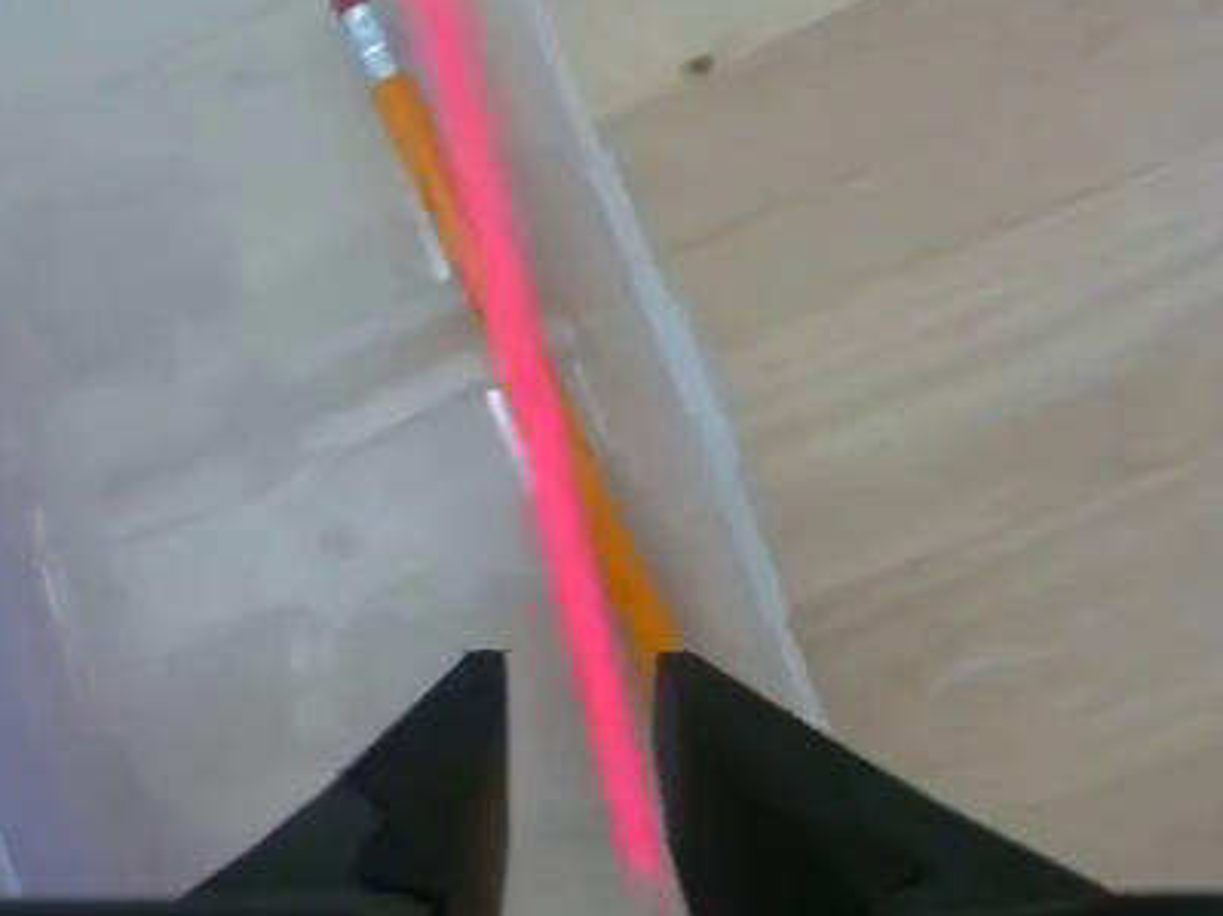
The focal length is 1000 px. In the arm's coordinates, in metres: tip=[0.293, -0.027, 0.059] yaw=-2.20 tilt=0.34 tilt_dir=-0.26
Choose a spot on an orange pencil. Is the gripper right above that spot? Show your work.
Orange pencil: pixel (403, 151)
Going straight down, the gripper lands at: (603, 620)
Gap right in the picture ≈ -0.036 m
Gap up in the picture ≈ 0.087 m
Picture right, in the arm's axes = (cos(yaw), sin(yaw)) = (cos(-2.20), sin(-2.20)) = (-0.589, -0.808)
Picture up, in the arm's axes = (-sin(yaw), cos(yaw)) = (0.808, -0.589)
Move = gap right · picture right + gap up · picture up = -0.036 · (-0.589, -0.808) + 0.087 · (0.808, -0.589) = (0.091, -0.022) m
Target = tip + move = (0.293, -0.027) + (0.091, -0.022) = (0.384, -0.049) m
Length of the move = √(0.091² + (-0.022)²) = 0.094 m
Lined up (within 0.02 m)? 0.094 ≥ 0.02, so no
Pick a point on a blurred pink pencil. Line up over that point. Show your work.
Blurred pink pencil: pixel (534, 427)
Going straight down, the gripper lands at: (603, 620)
Gap right in the picture ≈ -0.012 m
Gap up in the picture ≈ 0.036 m
Picture right, in the arm's axes = (cos(yaw), sin(yaw)) = (cos(-2.20), sin(-2.20)) = (-0.589, -0.808)
Picture up, in the arm's axes = (-sin(yaw), cos(yaw)) = (0.808, -0.589)
Move = gap right · picture right + gap up · picture up = -0.012 · (-0.589, -0.808) + 0.036 · (0.808, -0.589) = (0.036, -0.012) m
Target = tip + move = (0.293, -0.027) + (0.036, -0.012) = (0.329, -0.039) m
Length of the move = √(0.036² + (-0.012)²) = 0.038 m
Lined up before the move (within 0.02 m)? 0.038 ≥ 0.02, so no
